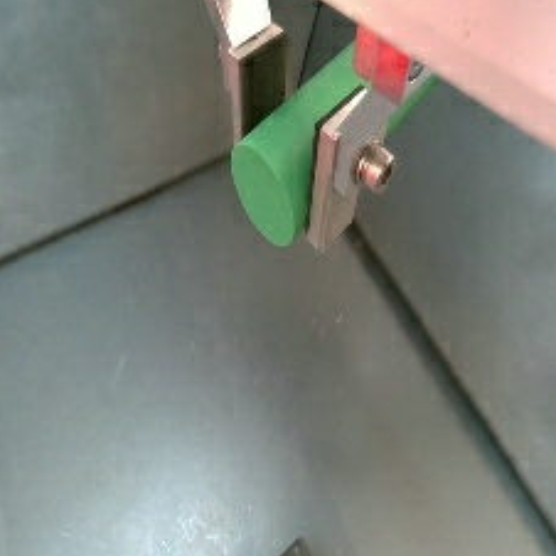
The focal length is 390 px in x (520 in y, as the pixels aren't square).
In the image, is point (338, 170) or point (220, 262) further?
point (220, 262)

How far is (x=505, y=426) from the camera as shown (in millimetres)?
215

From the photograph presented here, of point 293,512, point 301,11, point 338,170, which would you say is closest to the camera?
point 338,170

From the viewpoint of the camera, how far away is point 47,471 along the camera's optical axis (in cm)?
20.7

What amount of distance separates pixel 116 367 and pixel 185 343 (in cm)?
4.3

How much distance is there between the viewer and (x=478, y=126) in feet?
0.77

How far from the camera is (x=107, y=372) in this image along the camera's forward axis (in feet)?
0.76

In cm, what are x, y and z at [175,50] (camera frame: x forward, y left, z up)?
(27.2, 7.4, 12.3)

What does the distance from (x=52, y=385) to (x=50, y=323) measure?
33 millimetres

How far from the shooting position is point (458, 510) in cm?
21.1

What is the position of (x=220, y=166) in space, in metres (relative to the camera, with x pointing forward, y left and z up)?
(0.305, 0.046, 0.067)

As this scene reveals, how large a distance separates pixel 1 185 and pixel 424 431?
291 millimetres

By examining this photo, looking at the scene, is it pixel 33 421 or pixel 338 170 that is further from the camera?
pixel 33 421

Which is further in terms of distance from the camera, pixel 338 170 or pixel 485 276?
pixel 485 276

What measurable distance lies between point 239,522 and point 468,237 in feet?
0.59

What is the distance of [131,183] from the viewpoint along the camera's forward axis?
276 mm

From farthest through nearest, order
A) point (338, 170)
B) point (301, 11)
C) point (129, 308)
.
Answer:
point (301, 11) → point (129, 308) → point (338, 170)

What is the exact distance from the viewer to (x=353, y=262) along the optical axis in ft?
0.90

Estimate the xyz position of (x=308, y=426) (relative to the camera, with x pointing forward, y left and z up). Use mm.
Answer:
(225, -18, -65)

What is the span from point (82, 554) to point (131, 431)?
0.05 m

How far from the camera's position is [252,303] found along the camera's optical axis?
0.842ft

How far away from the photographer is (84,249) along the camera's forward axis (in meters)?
0.27

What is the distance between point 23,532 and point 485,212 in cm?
28.6
